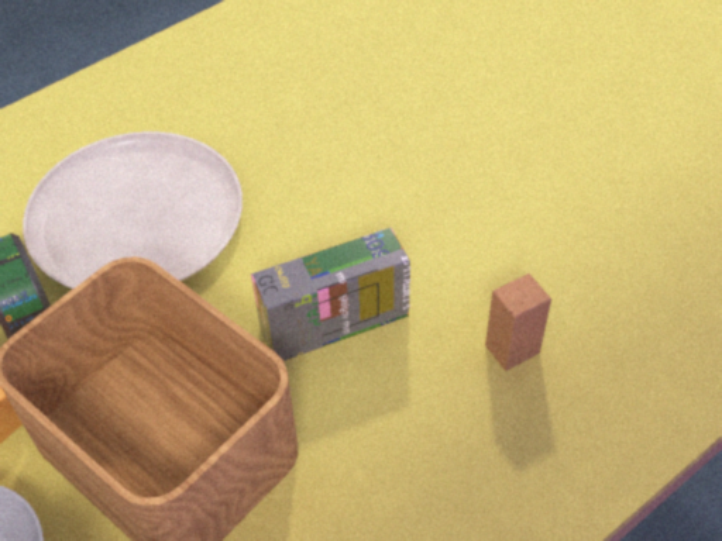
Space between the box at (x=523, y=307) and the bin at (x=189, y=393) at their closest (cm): 15.3
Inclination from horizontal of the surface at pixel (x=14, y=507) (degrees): 59
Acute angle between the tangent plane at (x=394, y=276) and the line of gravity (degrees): 0
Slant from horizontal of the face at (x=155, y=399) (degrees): 0
